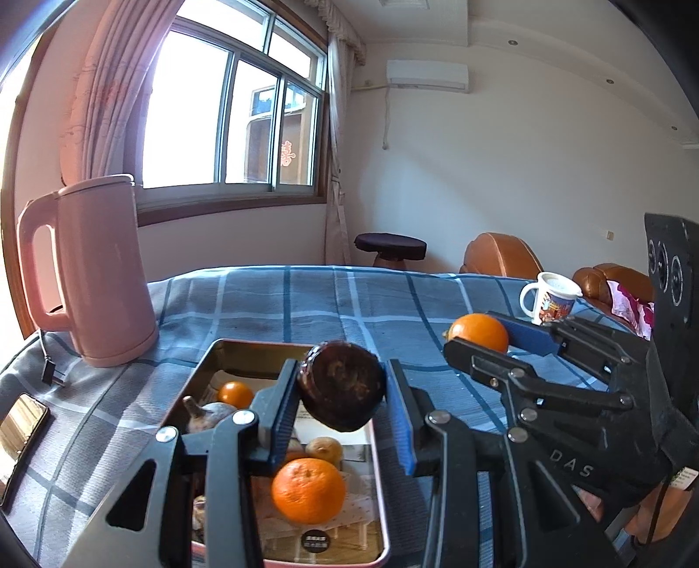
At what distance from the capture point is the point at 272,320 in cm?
36.0

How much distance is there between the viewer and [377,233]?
2339mm

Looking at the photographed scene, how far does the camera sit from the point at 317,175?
7.149 feet

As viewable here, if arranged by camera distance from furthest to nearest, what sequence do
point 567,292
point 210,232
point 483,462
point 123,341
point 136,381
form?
point 210,232 > point 567,292 > point 123,341 > point 136,381 > point 483,462

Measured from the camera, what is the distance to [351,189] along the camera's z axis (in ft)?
8.22

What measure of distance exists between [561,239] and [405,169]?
1687 millimetres

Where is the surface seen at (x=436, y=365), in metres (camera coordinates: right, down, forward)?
(0.118, 0.083, 0.310)

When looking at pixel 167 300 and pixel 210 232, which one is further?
pixel 210 232

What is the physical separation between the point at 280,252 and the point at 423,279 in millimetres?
1550

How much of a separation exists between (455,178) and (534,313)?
2.15 meters

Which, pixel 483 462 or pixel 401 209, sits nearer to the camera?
pixel 483 462

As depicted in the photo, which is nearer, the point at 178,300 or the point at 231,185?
the point at 178,300

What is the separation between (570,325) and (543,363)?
0.24m

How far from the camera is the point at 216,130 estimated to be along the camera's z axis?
1.14 m

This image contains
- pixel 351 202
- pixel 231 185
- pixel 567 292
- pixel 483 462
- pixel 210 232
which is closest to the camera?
pixel 483 462

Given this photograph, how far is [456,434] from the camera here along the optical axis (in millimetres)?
68

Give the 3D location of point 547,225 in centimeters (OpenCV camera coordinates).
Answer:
(194.8, -69.4, 190.2)

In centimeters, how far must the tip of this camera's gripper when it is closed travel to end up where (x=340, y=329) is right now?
22.0

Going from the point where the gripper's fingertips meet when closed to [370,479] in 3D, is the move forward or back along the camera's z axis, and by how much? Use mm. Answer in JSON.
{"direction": "forward", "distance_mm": 34}

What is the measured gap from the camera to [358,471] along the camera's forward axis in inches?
6.80

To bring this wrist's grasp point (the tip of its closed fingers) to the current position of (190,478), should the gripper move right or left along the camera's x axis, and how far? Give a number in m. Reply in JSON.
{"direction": "left", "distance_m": 0.047}

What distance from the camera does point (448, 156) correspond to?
2067 mm

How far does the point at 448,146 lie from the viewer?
2.03m

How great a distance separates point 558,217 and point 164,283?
2.87 metres

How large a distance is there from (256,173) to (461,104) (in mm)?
1960

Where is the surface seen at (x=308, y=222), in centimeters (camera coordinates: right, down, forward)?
(-27.7, -63.5, 213.8)

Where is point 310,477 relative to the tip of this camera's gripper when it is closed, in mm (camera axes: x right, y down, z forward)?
(-19, 72, 4)
